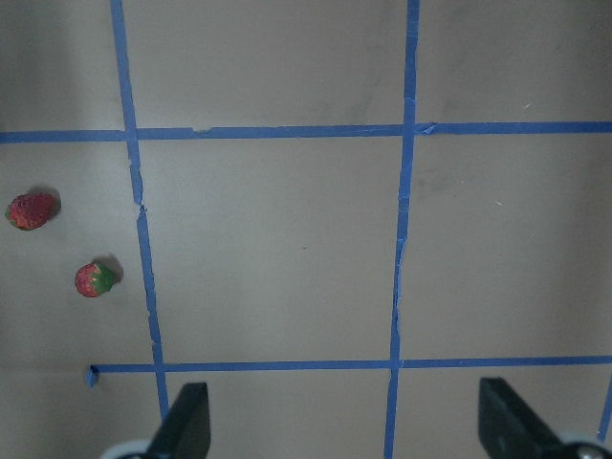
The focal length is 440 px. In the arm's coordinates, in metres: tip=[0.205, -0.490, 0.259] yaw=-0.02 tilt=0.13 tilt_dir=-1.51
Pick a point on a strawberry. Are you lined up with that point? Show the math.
Strawberry: pixel (29, 212)
Going straight down, the gripper lands at: (319, 228)
Offset right in the image ≈ -0.250 m
Offset up in the image ≈ 0.028 m
Image right, in the arm's axes = (cos(yaw), sin(yaw)) = (cos(-0.02), sin(-0.02)) = (1.000, -0.020)
Image up, in the arm's axes = (-sin(yaw), cos(yaw)) = (0.020, 1.000)
Move = offset right × image right + offset up × image up = -0.250 × (1.000, -0.020) + 0.028 × (0.020, 1.000) = (-0.249, 0.033) m
Goal = tip + move = (0.205, -0.490) + (-0.249, 0.033) = (-0.044, -0.457) m
Distance to move = √((-0.249)² + 0.033²) = 0.251 m
Lined up (within 0.02 m)? 0.251 ≥ 0.02, so no
